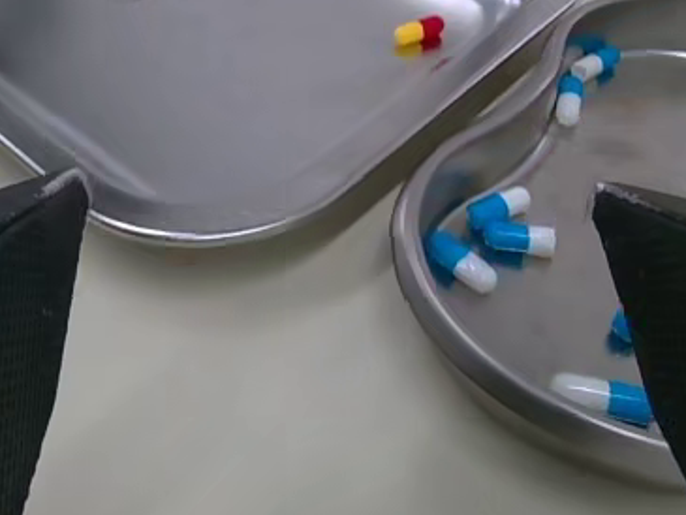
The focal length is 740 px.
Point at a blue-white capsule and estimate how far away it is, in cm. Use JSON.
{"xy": [514, 239], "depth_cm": 18.8}
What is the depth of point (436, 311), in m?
0.150
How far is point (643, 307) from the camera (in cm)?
9.1
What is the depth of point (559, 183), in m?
0.209
